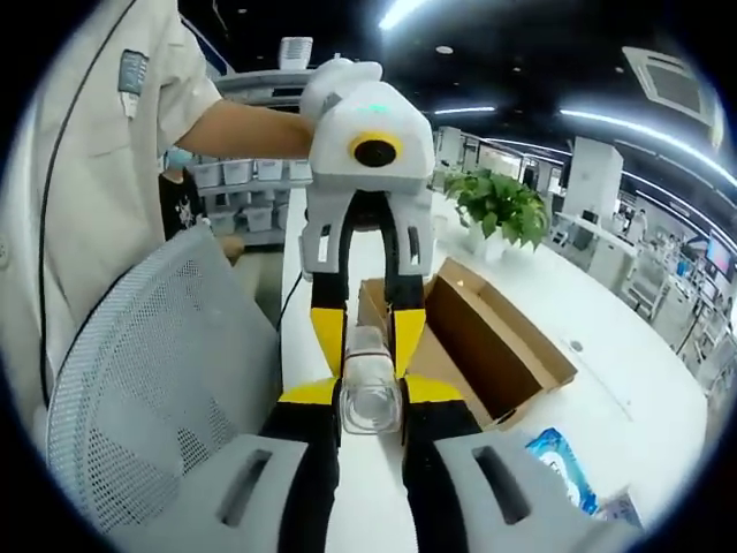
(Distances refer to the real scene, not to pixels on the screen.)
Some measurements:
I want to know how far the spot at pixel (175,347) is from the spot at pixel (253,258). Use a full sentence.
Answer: The real-world distance between the spot at pixel (175,347) and the spot at pixel (253,258) is approximately 2457 millimeters.
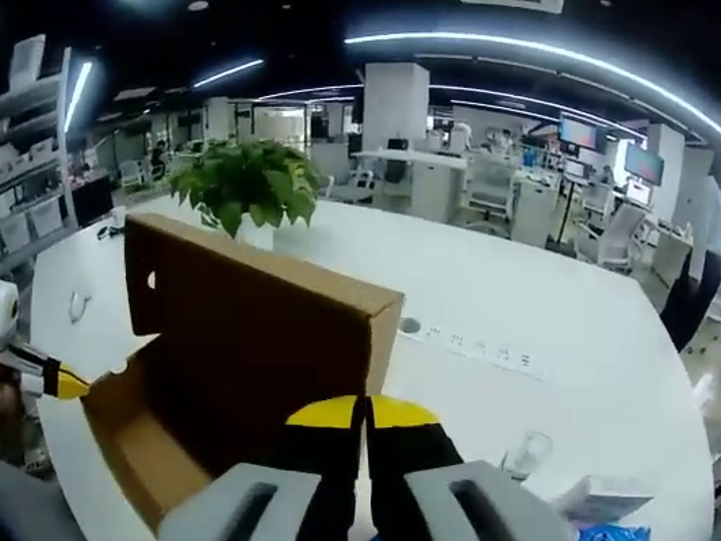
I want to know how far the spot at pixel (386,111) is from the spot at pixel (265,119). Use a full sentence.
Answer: The real-world distance between the spot at pixel (386,111) and the spot at pixel (265,119) is approximately 2557 millimeters.
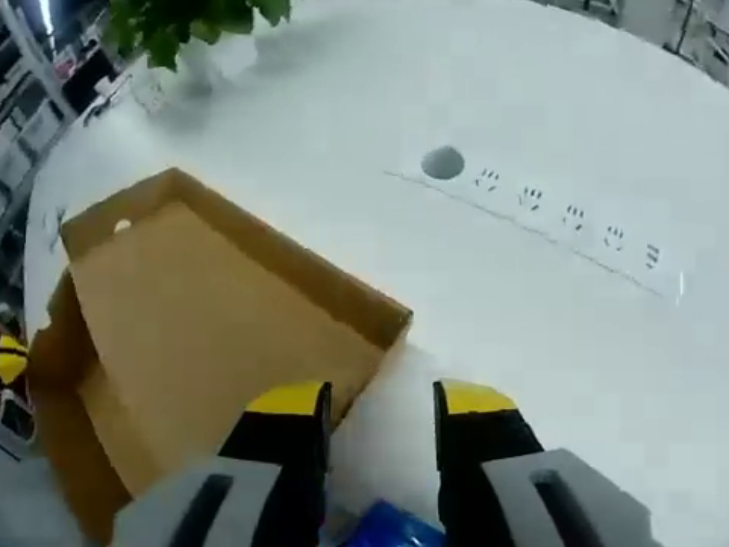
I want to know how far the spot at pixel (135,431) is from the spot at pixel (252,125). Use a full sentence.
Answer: The real-world distance between the spot at pixel (135,431) and the spot at pixel (252,125) is approximately 384 millimeters.
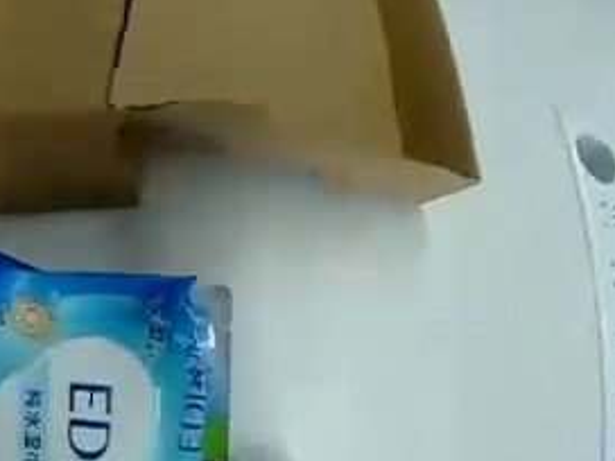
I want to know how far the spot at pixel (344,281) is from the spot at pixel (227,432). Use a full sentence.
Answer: The real-world distance between the spot at pixel (344,281) and the spot at pixel (227,432) is approximately 93 millimeters.
